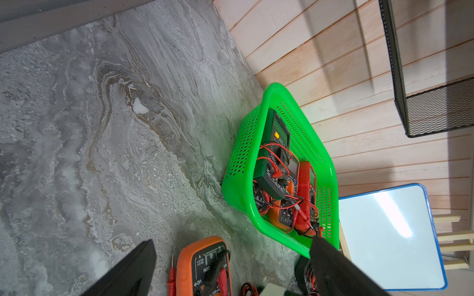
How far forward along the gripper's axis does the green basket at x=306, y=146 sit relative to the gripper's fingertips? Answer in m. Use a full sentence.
Along where the gripper points, the separation between its tips and the green basket at x=306, y=146 is 0.334 m.

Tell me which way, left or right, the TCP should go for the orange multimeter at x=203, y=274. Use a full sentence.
Aligning the TCP with the orange multimeter at x=203, y=274 requires a shift to the left.

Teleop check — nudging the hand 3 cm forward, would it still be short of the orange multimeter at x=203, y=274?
yes

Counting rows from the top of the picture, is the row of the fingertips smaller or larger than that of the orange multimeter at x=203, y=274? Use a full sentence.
The row number is smaller for the fingertips.

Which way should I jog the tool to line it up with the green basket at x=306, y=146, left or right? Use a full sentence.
Compared with the jaws, the green basket at x=306, y=146 is off to the right.

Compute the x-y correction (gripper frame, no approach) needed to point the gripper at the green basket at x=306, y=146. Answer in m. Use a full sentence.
The in-plane displacement from the gripper axis to the green basket at x=306, y=146 amounts to 0.196 m right and 0.099 m down.

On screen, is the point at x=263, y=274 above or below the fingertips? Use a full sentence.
The point at x=263, y=274 appears below the fingertips in the image.

